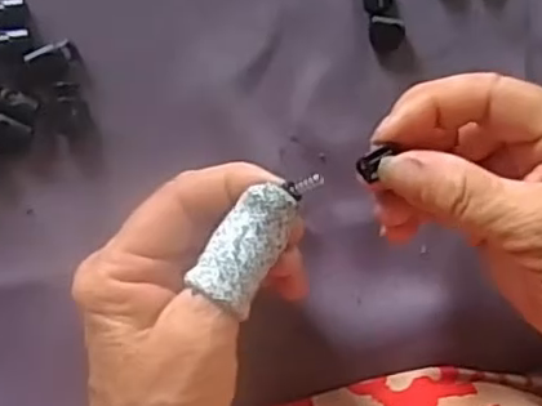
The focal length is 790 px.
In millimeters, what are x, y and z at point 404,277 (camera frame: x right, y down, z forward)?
(58, 32, 339)

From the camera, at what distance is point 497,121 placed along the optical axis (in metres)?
0.267

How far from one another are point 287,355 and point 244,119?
10.2 centimetres

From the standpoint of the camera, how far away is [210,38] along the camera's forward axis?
1.089ft

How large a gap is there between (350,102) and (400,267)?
7.4 cm

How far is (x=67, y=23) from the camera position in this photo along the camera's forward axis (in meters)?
0.328

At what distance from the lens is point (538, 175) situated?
268 millimetres

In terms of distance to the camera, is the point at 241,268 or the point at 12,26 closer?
the point at 241,268

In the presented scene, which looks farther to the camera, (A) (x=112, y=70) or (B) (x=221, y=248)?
(A) (x=112, y=70)

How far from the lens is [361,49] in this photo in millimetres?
335

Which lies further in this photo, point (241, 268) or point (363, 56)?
point (363, 56)

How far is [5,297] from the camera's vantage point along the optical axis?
0.332m

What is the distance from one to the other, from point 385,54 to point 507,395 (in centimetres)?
15.1

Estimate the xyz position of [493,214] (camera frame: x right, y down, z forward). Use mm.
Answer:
(74, 4, 259)

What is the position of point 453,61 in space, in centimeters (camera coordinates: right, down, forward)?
(7.9, -6.2, 33.7)

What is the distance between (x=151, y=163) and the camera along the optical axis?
0.332 metres

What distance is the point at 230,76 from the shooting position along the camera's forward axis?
332mm

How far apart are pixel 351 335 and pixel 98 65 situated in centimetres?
15.5

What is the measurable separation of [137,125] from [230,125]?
0.124ft

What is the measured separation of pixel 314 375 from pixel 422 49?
0.148 meters

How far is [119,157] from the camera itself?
1.088 feet
